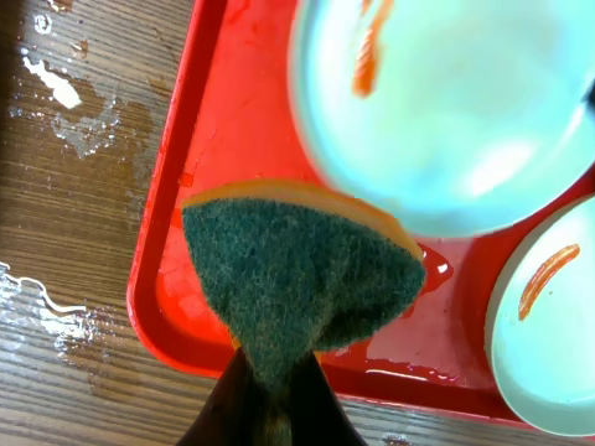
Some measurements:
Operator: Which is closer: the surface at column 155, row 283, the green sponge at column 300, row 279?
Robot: the green sponge at column 300, row 279
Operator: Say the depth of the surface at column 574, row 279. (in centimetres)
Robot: 28.2 cm
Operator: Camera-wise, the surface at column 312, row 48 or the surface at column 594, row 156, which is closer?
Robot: the surface at column 312, row 48
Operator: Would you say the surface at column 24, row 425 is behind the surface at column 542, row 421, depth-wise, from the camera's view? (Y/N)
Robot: N
